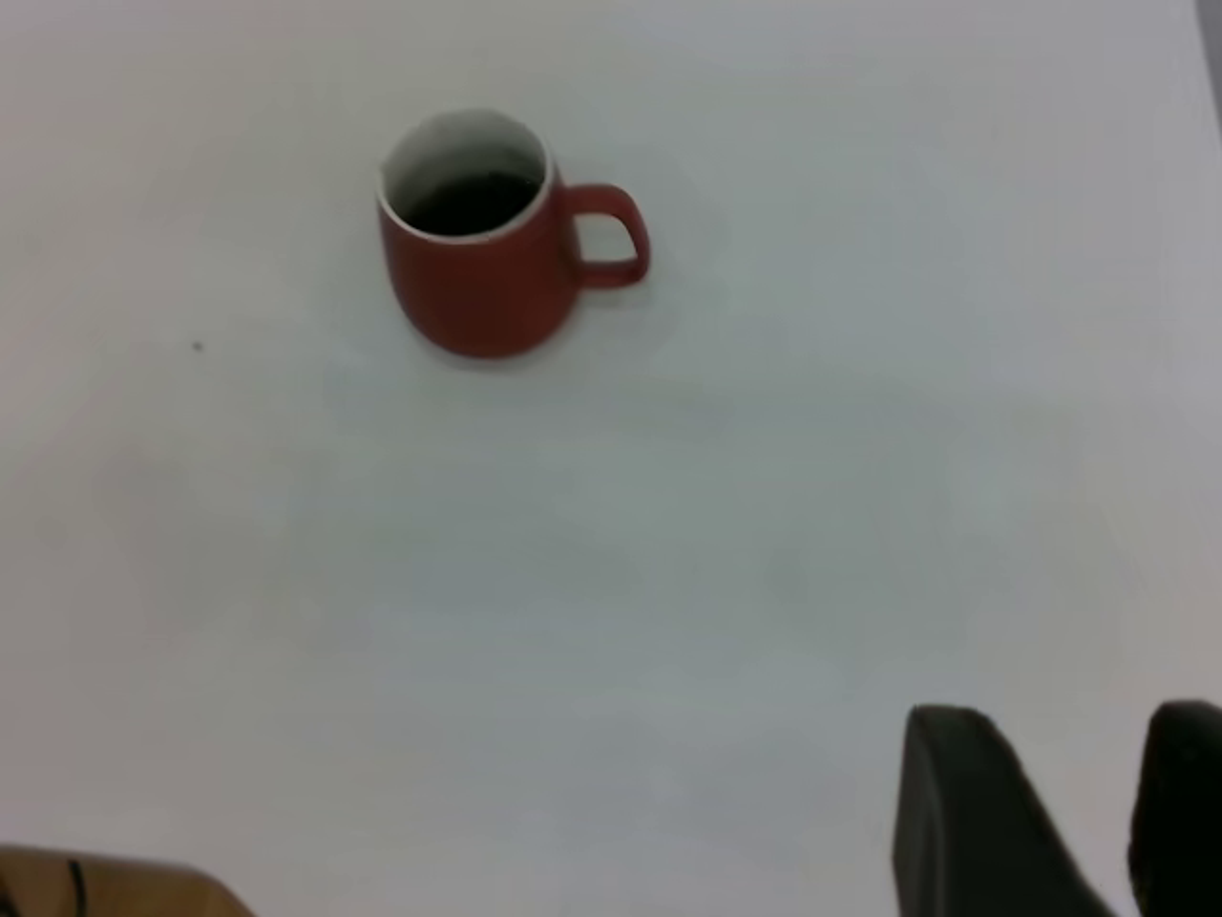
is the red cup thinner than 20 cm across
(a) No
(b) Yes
b

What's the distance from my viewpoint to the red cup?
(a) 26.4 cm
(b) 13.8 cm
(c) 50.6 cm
c

